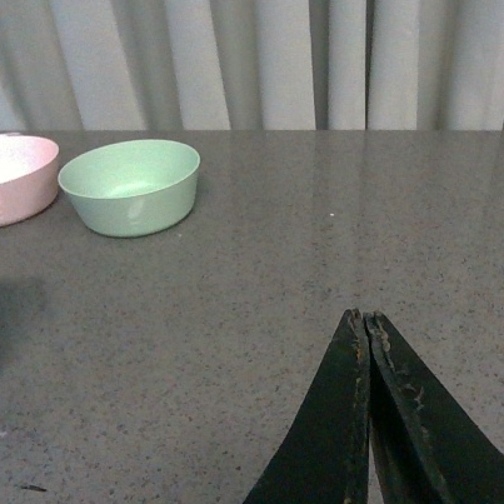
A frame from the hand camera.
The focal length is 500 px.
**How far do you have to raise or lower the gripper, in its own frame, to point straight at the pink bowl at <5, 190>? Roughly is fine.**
12 centimeters down

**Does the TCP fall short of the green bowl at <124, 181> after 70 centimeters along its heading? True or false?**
false

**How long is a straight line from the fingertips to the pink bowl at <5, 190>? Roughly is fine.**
40 centimeters

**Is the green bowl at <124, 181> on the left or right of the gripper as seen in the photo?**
left

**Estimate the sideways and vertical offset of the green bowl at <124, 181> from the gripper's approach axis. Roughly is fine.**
18 centimeters left / 15 centimeters down

